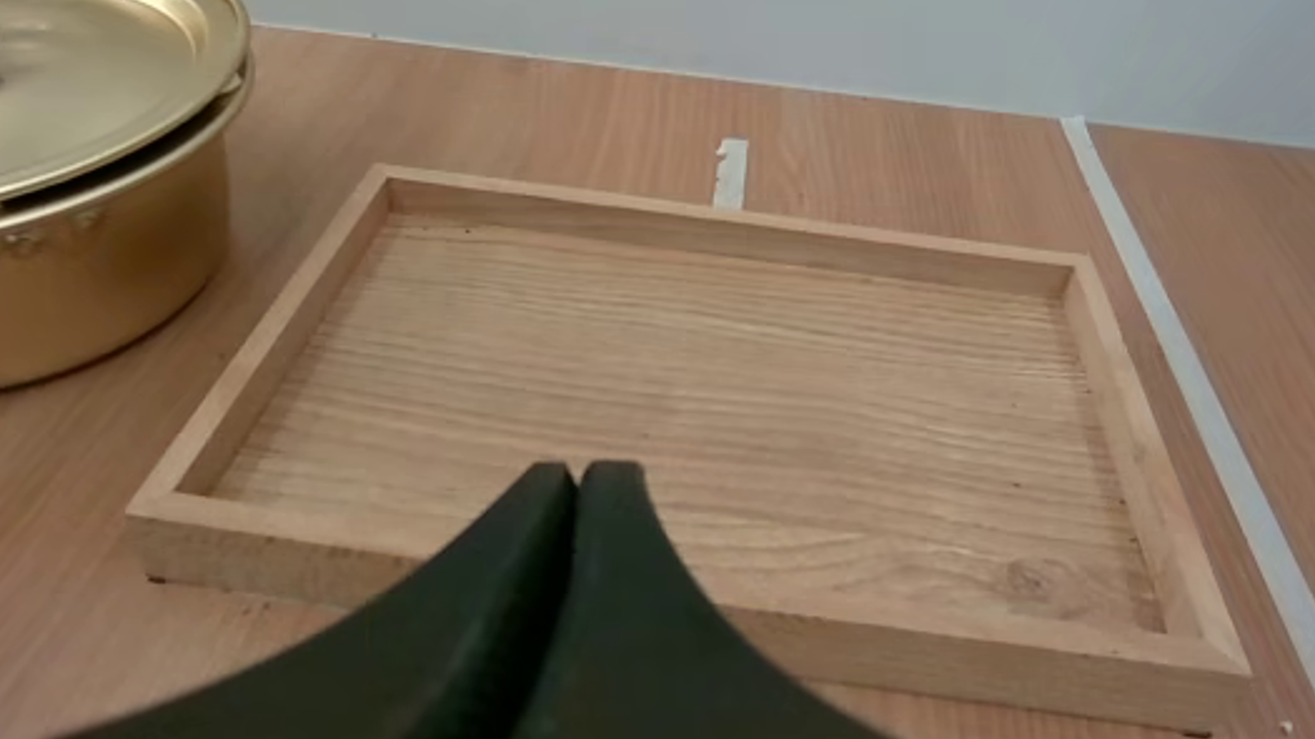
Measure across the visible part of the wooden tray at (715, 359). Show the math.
Real size ≈ 26.0 cm
Edges: (223, 371), (1183, 500)
Apparent size = √((1183 − 223)² + (500 − 371)²) = 969 px
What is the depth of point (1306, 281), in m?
0.38
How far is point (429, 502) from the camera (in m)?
0.25
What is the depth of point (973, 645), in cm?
21.6
